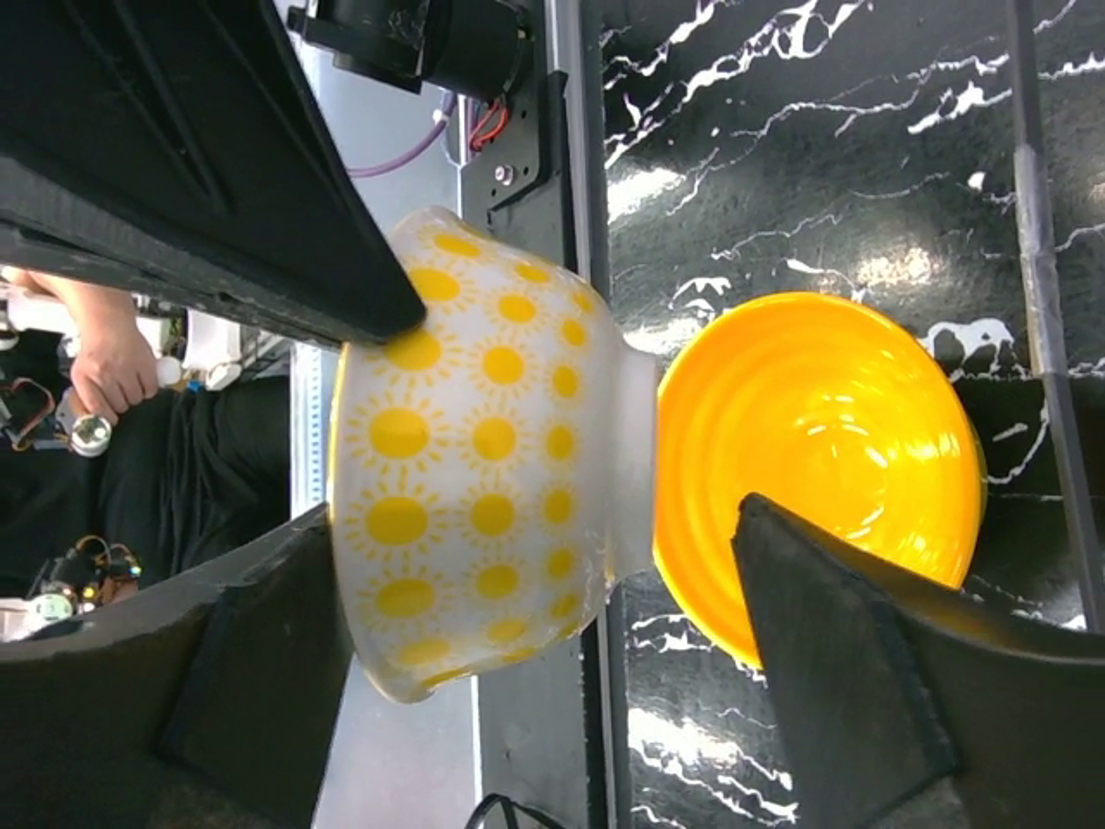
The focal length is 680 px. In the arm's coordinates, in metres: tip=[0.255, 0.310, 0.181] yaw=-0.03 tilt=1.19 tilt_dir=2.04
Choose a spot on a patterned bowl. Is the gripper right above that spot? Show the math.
Patterned bowl: at (492, 439)
Where the gripper would land: (876, 494)
Error right in the image: about 0.018 m (as if seen from straight overhead; perspective puts the point's pixel left of the landing spot)
Error up in the image: about 0.014 m
Image right, in the arm's axes = (cos(yaw), sin(yaw)) = (cos(-0.03), sin(-0.03)) = (1.000, -0.030)
Image up, in the arm's axes = (-sin(yaw), cos(yaw)) = (0.030, 1.000)
Move = error right * image right + error up * image up = 0.018 * (1.000, -0.030) + 0.014 * (0.030, 1.000) = (0.018, 0.013) m
New position = tip + move = (0.255, 0.310) + (0.018, 0.013) = (0.273, 0.323) m
Length of the move = sqrt(0.018^2 + 0.013^2) = 0.022 m
Lined up (within 0.02 m)? 0.022 >= 0.02, so no
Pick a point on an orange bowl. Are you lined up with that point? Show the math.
Orange bowl: at (803, 401)
Where the gripper would land: (876, 494)
Error right in the image: about -0.021 m
Error up in the image: about 0.035 m
Image right, in the arm's axes = (cos(yaw), sin(yaw)) = (cos(-0.03), sin(-0.03)) = (1.000, -0.030)
Image up, in the arm's axes = (-sin(yaw), cos(yaw)) = (0.030, 1.000)
Move = error right * image right + error up * image up = -0.021 * (1.000, -0.030) + 0.035 * (0.030, 1.000) = (-0.020, 0.036) m
New position = tip + move = (0.255, 0.310) + (-0.020, 0.036) = (0.235, 0.346) m
Length of the move = sqrt((-0.020)^2 + 0.036^2) = 0.041 m
Lined up (within 0.02 m)? 0.041 >= 0.02, so no
